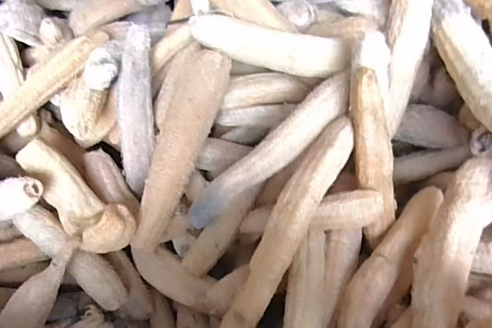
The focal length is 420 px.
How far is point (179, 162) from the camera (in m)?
0.781
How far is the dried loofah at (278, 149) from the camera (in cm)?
79.1
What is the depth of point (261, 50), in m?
0.770
